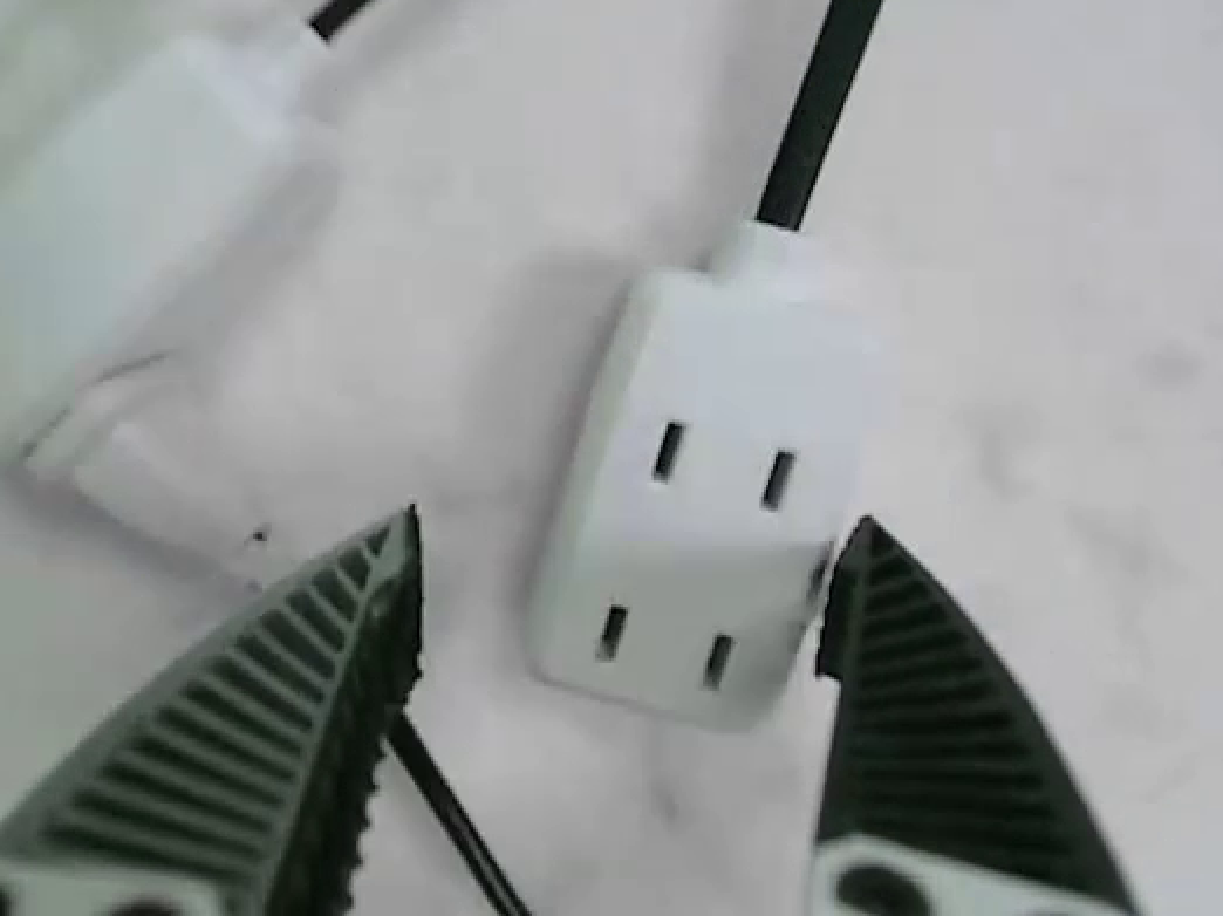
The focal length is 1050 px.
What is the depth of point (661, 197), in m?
0.13
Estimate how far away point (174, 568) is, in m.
0.15
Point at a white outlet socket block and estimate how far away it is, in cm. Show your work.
Location: (699, 495)
Opposite edges: (642, 705), (788, 230)
Size in pixels = sqrt((788 - 642)^2 + (705 - 230)^2) = 497 px
Actual size: about 5.8 cm
Distance = focal length * actual size / size in pixels = 1050 * 5.8 / 497 = 12.3 cm
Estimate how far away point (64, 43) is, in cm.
13.7
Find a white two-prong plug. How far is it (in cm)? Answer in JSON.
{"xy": [169, 474], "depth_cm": 11.8}
